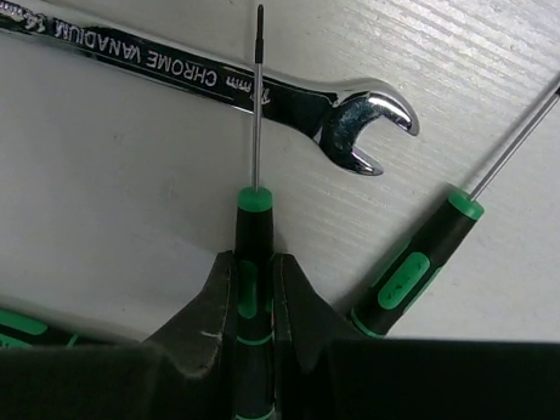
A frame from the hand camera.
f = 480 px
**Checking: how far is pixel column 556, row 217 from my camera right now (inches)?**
5.6 inches.

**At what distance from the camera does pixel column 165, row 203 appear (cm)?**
14.1 centimeters.

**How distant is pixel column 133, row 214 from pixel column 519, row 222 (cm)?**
11.5 centimeters.

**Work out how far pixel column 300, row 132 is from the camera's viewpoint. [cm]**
12.9 centimeters.

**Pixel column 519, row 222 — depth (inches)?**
5.6 inches.

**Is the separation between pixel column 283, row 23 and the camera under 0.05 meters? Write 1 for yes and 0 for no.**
0

